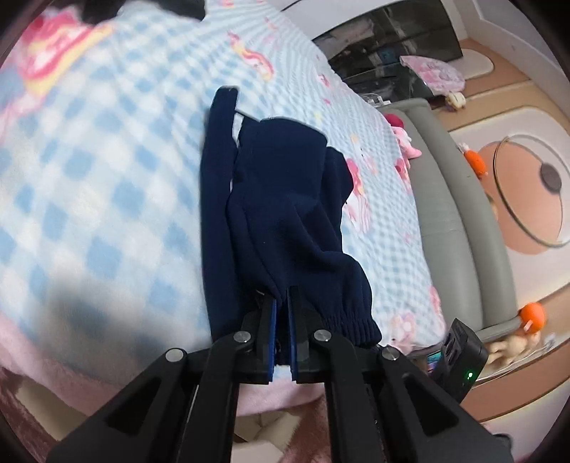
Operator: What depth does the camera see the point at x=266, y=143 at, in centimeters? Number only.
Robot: 17.4
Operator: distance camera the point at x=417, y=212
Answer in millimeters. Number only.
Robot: 858
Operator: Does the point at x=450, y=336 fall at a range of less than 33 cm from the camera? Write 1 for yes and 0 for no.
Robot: 1
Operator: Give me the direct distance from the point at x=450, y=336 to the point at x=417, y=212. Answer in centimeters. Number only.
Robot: 86.7
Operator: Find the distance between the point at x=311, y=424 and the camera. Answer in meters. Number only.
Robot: 0.281
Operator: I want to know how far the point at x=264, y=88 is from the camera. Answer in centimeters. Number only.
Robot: 24.2
